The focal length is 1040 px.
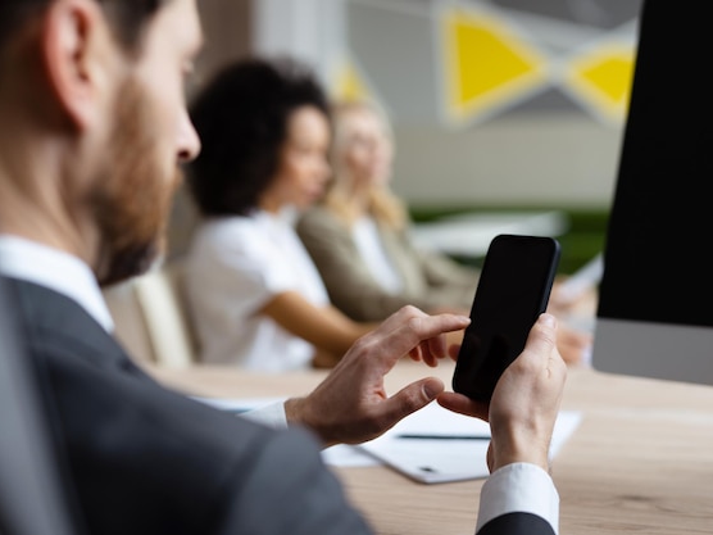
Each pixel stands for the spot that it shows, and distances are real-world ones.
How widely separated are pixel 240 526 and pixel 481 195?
4.93 metres

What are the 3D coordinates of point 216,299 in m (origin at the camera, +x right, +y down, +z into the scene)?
(-0.32, 0.07, 2.36)

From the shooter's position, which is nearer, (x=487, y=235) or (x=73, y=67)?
(x=73, y=67)

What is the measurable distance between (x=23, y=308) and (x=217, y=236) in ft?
6.16

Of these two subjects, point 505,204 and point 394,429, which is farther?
point 505,204

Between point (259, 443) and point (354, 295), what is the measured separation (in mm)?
2331

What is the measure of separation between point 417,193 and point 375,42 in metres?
0.82

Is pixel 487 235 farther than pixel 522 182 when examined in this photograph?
No

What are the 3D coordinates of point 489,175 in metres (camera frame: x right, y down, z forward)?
(0.68, -0.47, 5.34)

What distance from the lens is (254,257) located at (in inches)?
93.0

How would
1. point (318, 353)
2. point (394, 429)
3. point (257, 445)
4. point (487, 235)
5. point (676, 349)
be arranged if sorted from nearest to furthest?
point (257, 445)
point (676, 349)
point (394, 429)
point (318, 353)
point (487, 235)

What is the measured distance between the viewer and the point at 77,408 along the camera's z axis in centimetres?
53

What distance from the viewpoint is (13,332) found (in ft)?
1.40

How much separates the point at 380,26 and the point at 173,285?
3390 mm

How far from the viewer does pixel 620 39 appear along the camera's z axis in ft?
16.8

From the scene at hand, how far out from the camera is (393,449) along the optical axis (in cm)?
111

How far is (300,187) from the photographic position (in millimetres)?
2735

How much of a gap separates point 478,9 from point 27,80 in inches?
194

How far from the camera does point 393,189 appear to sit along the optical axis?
5503 mm

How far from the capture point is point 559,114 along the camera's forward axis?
522cm

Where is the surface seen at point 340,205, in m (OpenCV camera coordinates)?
(-0.05, -0.19, 3.24)

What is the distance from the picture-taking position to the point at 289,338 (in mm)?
2440

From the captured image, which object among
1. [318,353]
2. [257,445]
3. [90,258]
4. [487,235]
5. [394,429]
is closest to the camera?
[257,445]
